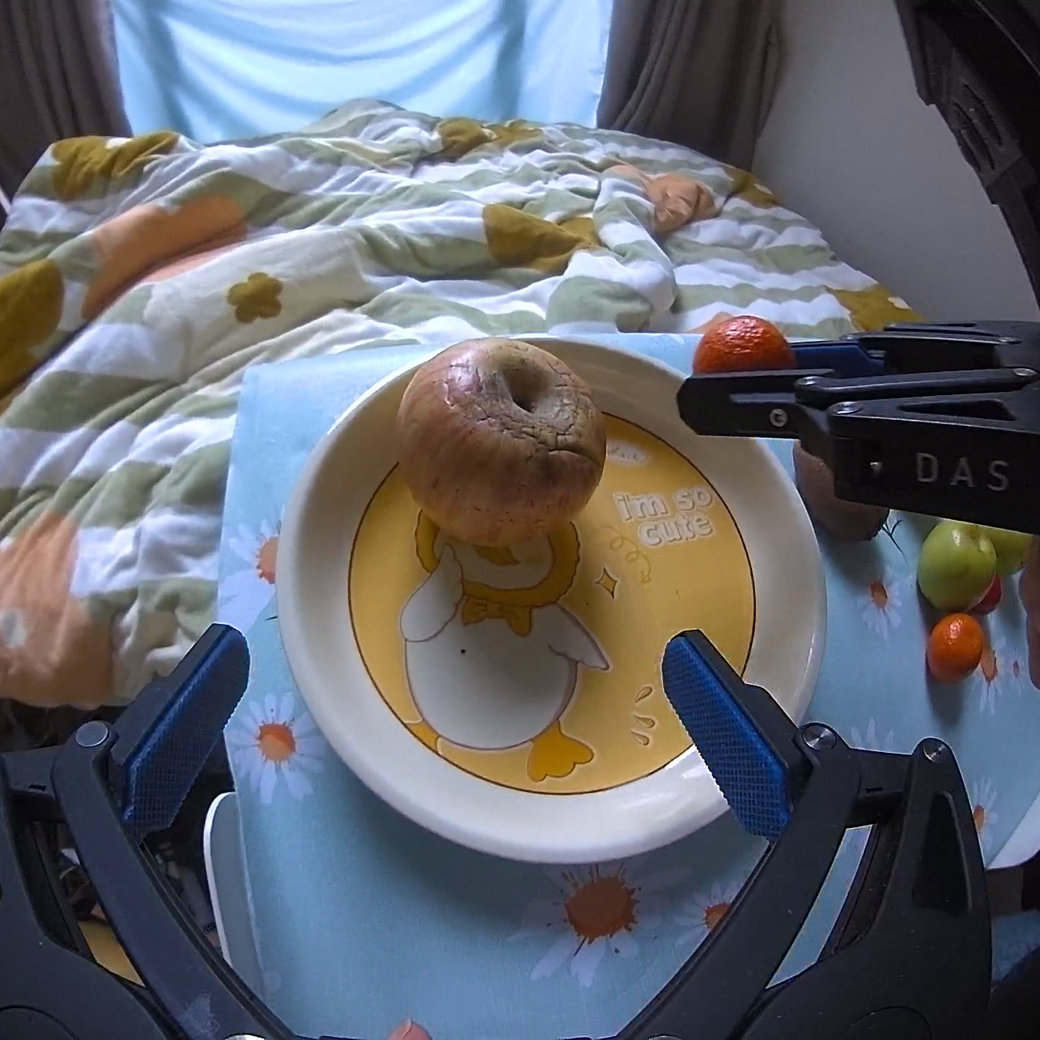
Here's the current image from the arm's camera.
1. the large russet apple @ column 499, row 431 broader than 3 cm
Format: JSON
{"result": true}
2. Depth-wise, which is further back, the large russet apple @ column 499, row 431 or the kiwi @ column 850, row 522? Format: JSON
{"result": "kiwi"}
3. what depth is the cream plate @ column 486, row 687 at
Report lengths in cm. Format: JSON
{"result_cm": 15.9}
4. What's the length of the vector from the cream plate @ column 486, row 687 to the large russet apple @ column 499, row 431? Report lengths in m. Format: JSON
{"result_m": 0.087}
